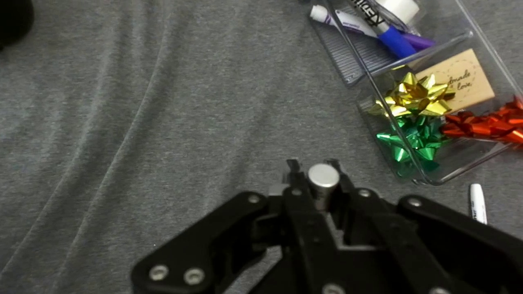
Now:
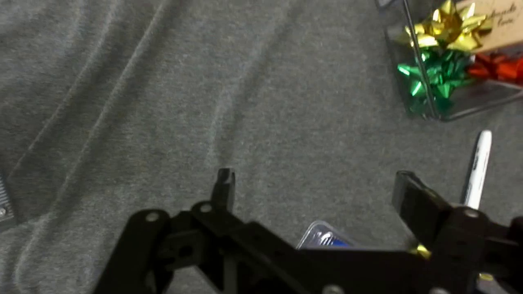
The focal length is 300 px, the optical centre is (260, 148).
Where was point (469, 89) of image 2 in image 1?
[448, 148]
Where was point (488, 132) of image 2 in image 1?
[478, 185]
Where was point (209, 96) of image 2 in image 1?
[196, 191]
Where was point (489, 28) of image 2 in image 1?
[452, 93]
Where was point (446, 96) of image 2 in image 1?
[430, 158]
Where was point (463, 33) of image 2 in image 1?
[431, 101]
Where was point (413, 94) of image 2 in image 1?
[398, 160]
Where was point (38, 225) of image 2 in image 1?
out of view
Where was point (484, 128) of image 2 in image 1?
[472, 181]
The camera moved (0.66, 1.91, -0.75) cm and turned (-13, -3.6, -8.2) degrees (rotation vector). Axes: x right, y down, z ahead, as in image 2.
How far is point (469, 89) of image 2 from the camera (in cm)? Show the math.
Match in image 1: (448, 148)
Lens distortion: small
Corrected for the turn = (448, 148) rotated by (13, 3.6, 8.2) degrees = (482, 108)
Shift in y = 108 - 89 = 19 px
Pixels from centre = 108 - 148 = -40 px
Depth = (focal length * move down - pixels from centre * move ahead) / shift = (300 * 1.91 - (-40) * (-0.75)) / 19 = (573 - 30) / 19 = 543 / 19 = 28.6 cm
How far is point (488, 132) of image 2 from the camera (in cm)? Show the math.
Match in image 1: (478, 185)
Lens distortion: small
Corrected for the turn = (478, 185) rotated by (13, 3.6, 8.2) degrees = (502, 150)
Shift in y = 150 - 132 = 18 px
Pixels from centre = 150 - 148 = 2 px
Depth = (focal length * move down - pixels from centre * move ahead) / shift = (300 * 1.91 - 2 * (-0.75)) / 18 = (573 - (-1.5)) / 18 = 574.5 / 18 = 31.9 cm
